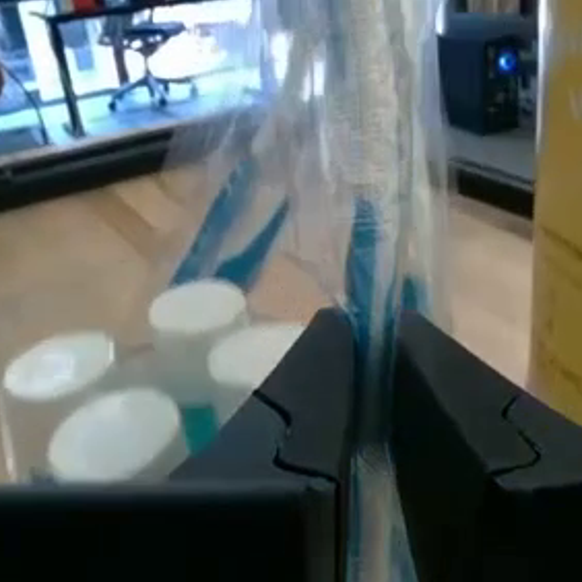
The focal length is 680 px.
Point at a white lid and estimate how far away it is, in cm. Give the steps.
Position in the image: (114, 438)
Edges: (48, 448), (178, 426)
Apparent span = √((178 - 48)² + (448 - 426)²) = 132 px
Real span ≈ 2.1 cm
Distance from the camera = focal length · real span / apparent span = 680 · 2.1 / 132 = 10.8 cm
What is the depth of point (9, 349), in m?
0.329
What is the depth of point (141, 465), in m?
0.107
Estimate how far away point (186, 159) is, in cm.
57.7
